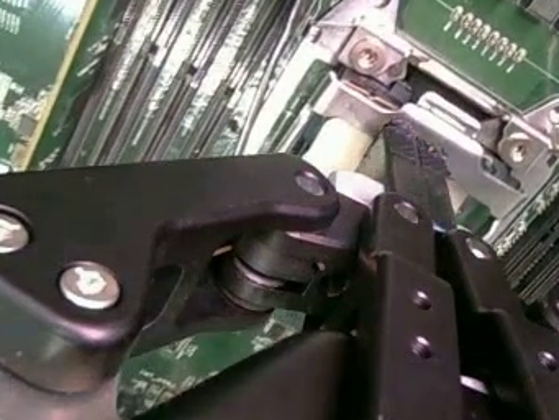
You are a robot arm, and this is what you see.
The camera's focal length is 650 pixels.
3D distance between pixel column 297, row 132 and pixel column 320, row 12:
31 mm
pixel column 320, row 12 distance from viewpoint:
155 mm
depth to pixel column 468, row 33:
154 mm
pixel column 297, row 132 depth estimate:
168 mm
